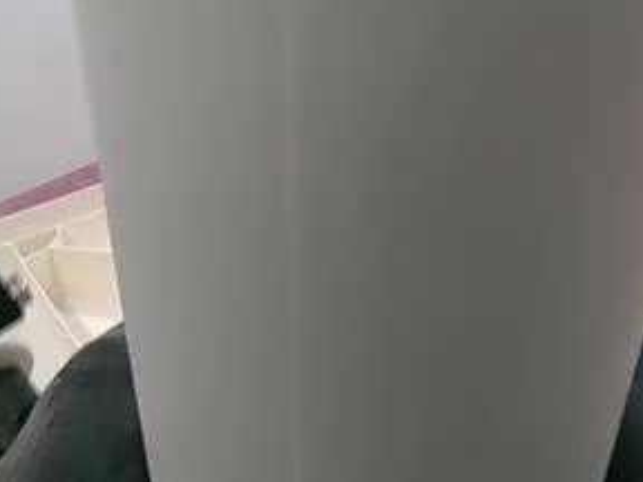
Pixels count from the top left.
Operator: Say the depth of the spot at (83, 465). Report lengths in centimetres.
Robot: Approx. 6.2 centimetres.
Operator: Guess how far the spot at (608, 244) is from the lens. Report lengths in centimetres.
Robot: Approx. 6.7 centimetres.
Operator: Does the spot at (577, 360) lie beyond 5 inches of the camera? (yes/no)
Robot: No.
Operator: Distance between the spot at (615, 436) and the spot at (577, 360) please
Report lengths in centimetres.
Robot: Approx. 0.7 centimetres.
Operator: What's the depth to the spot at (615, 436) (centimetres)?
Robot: Approx. 6.5 centimetres.
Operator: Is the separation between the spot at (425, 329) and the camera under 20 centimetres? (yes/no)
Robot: Yes.
